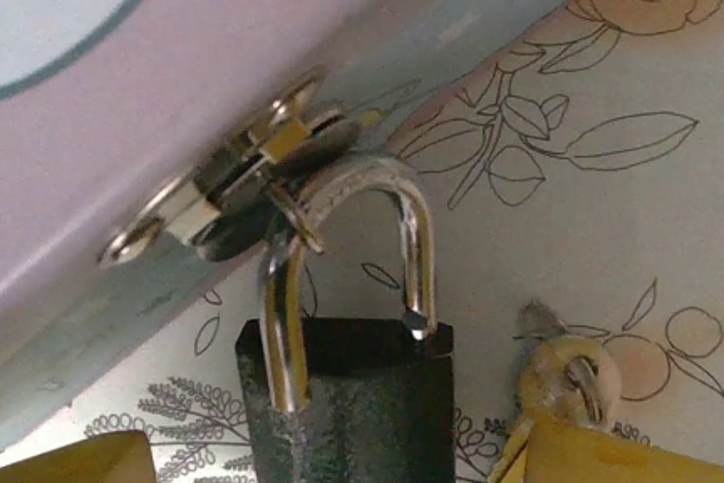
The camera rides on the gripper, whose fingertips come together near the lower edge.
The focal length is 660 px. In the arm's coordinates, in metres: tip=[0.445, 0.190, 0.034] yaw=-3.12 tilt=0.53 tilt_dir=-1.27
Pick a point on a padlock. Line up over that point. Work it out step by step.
Padlock: pixel (349, 413)
Where the gripper would land: (341, 456)
Error right in the image: about 0.002 m
Error up in the image: about 0.006 m
Image right, in the arm's axes = (cos(yaw), sin(yaw)) = (cos(-3.12), sin(-3.12)) = (-1.000, -0.022)
Image up, in the arm's axes = (-sin(yaw), cos(yaw)) = (0.022, -1.000)
Move = error right * image right + error up * image up = 0.002 * (-1.000, -0.022) + 0.006 * (0.022, -1.000) = (-0.002, -0.006) m
New position = tip + move = (0.445, 0.190) + (-0.002, -0.006) = (0.443, 0.184) m
Length of the move = sqrt((-0.002)^2 + (-0.006)^2) = 0.006 m
Lined up already (within 0.02 m)? 0.006 < 0.02, so yes
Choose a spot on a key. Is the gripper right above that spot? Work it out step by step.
Key: pixel (557, 386)
Where the gripper would land: (341, 456)
Error right in the image: about 0.033 m
Error up in the image: about 0.007 m
Image right, in the arm's axes = (cos(yaw), sin(yaw)) = (cos(-3.12), sin(-3.12)) = (-1.000, -0.022)
Image up, in the arm's axes = (-sin(yaw), cos(yaw)) = (0.022, -1.000)
Move = error right * image right + error up * image up = 0.033 * (-1.000, -0.022) + 0.007 * (0.022, -1.000) = (-0.033, -0.008) m
New position = tip + move = (0.445, 0.190) + (-0.033, -0.008) = (0.412, 0.182) m
Length of the move = sqrt((-0.033)^2 + (-0.008)^2) = 0.034 m
Lined up (within 0.02 m)? 0.034 >= 0.02, so no
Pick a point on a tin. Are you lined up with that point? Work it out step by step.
Tin: pixel (44, 62)
Where the gripper would land: (341, 456)
Error right in the image: about -0.010 m
Error up in the image: about 0.041 m
Image right, in the arm's axes = (cos(yaw), sin(yaw)) = (cos(-3.12), sin(-3.12)) = (-1.000, -0.022)
Image up, in the arm's axes = (-sin(yaw), cos(yaw)) = (0.022, -1.000)
Move = error right * image right + error up * image up = -0.010 * (-1.000, -0.022) + 0.041 * (0.022, -1.000) = (0.011, -0.041) m
New position = tip + move = (0.445, 0.190) + (0.011, -0.041) = (0.456, 0.149) m
Length of the move = sqrt(0.011^2 + (-0.041)^2) = 0.042 m
Lined up (within 0.02 m)? 0.042 >= 0.02, so no
